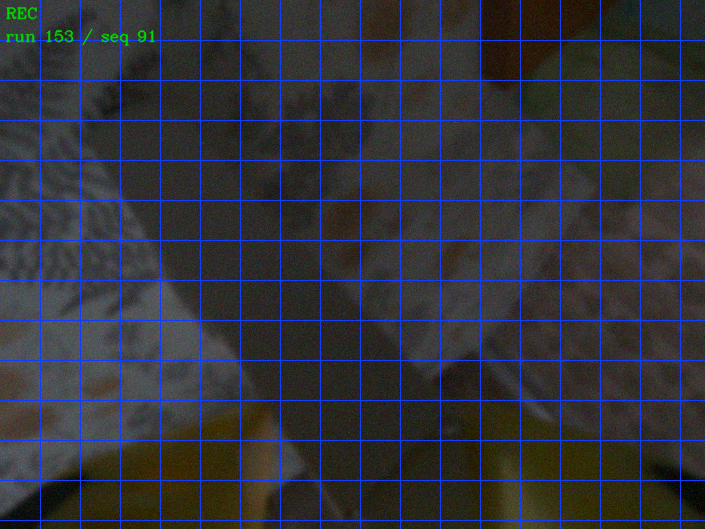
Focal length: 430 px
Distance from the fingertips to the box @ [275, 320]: 30 millimeters.
